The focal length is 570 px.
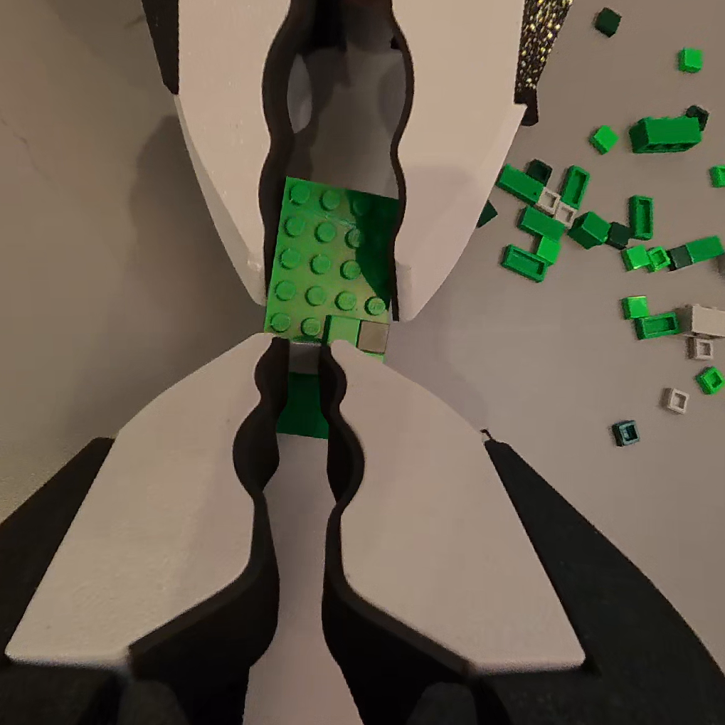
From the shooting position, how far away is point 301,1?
0.126 metres

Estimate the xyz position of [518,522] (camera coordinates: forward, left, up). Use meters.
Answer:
(0.082, -0.021, -0.023)

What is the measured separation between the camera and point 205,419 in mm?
96

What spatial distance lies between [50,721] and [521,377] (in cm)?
18.1

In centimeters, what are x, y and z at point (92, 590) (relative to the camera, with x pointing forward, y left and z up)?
(6.5, 3.4, -2.8)

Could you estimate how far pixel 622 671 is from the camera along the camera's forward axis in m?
0.064

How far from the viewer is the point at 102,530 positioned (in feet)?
0.241

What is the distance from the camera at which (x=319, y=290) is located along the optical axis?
0.146 meters

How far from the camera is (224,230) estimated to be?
147 millimetres

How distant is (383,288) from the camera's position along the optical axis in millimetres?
152

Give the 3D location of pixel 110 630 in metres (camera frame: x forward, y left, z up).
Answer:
(0.061, 0.029, -0.031)

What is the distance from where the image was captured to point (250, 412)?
9.8cm

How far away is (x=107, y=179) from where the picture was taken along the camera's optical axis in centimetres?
17.3
